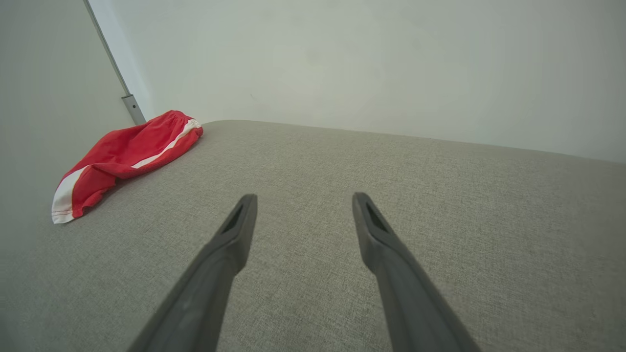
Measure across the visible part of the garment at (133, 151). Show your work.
True size: about 24.3 cm
Edge pixels: (53, 200), (190, 117)
Apparent size = sqrt((190 - 53)^2 + (200 - 117)^2) = 160 px
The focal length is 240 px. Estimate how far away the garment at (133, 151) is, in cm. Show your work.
Depth = focal length * true size / apparent size = 240 * 24.3 / 160 = 36.5 cm
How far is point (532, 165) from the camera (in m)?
0.281
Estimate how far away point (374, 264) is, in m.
0.081
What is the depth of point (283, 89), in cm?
64.5
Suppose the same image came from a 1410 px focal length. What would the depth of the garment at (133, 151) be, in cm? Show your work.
Depth = focal length * true size / apparent size = 1410 * 24.3 / 160 = 214.1 cm
